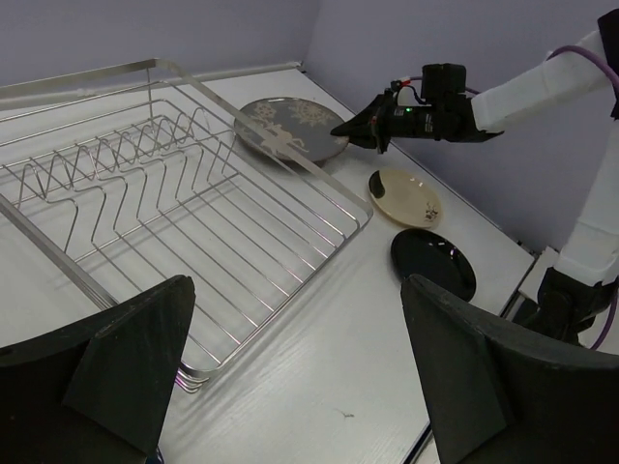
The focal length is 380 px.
**camera to the spot at column 232, row 41 distance pls
(in m) Just the number.**
0.793

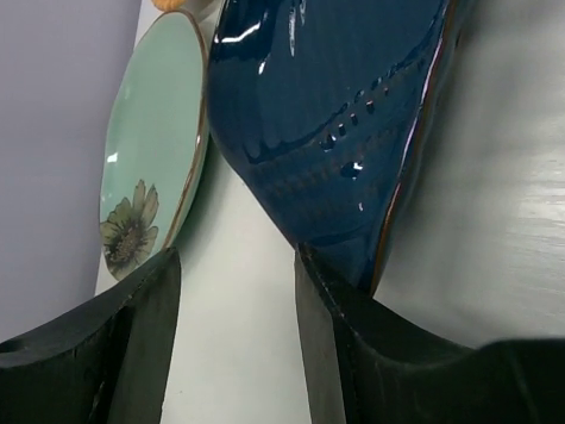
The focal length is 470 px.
**camera to the spot at column 230, row 230 distance pls
(in m) Just the number.**
0.260

